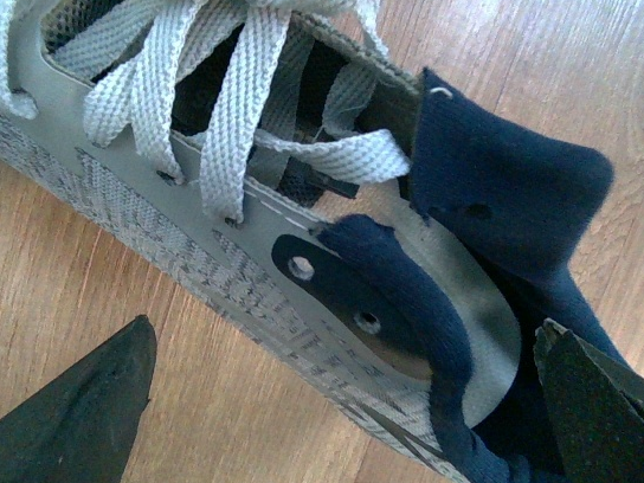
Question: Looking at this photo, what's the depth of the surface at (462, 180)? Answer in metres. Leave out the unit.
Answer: 0.076

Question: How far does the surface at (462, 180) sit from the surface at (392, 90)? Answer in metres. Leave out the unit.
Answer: 0.018

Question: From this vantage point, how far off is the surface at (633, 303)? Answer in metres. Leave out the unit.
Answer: 0.271

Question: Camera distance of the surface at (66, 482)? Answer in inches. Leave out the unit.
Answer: 2.7

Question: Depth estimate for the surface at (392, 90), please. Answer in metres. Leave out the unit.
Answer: 0.076

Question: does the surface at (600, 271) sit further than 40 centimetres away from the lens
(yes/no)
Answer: no

